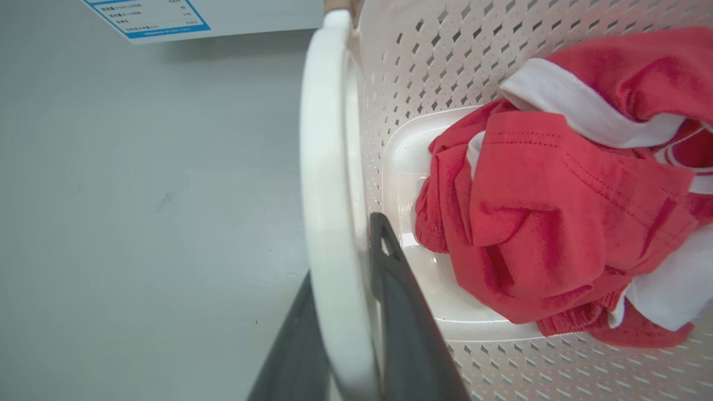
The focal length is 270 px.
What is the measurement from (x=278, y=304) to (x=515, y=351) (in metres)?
0.181

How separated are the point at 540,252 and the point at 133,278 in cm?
30.7

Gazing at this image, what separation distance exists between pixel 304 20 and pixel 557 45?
172 mm

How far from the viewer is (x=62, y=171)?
0.798 ft

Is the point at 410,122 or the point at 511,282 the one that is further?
the point at 410,122

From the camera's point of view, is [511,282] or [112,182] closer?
[511,282]

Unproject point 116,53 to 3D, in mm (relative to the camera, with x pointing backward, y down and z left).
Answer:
(-251, -157, 238)

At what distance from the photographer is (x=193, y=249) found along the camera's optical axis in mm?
237

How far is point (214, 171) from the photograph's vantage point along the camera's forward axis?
245mm

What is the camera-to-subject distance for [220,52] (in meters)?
0.253

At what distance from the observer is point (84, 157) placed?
24.5 centimetres

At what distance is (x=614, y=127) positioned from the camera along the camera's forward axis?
129 mm

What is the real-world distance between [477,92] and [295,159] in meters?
0.156

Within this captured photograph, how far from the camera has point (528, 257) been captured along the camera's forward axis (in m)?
0.126

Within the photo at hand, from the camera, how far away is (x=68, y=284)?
23.1cm

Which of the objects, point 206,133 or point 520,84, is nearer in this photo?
point 520,84

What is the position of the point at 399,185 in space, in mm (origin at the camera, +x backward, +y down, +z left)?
(-205, -21, -31)

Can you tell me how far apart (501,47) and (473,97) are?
0.037 metres

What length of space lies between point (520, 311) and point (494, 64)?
148mm

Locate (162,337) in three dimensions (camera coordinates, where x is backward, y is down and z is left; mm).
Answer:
(-225, 106, 168)

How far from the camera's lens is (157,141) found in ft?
0.813
